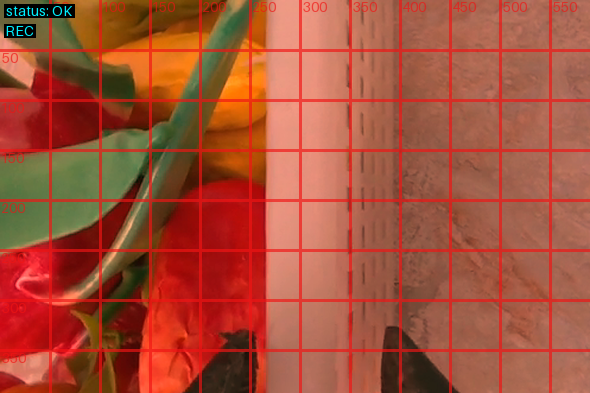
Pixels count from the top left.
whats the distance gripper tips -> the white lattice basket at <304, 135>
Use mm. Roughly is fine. My estimate: 47 millimeters.
